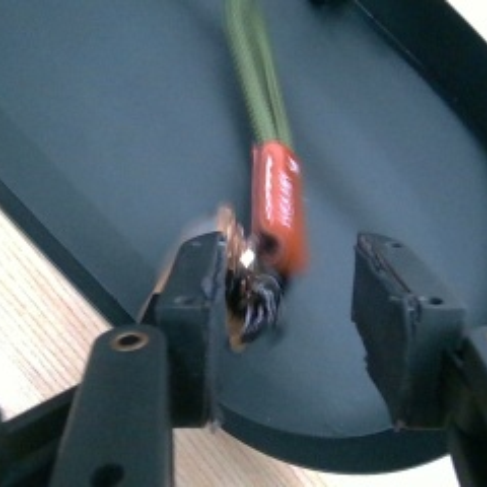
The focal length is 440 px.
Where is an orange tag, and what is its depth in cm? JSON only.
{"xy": [279, 230], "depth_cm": 14.4}
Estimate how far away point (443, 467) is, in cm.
16.0
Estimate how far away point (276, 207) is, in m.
0.146
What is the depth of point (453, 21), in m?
0.157
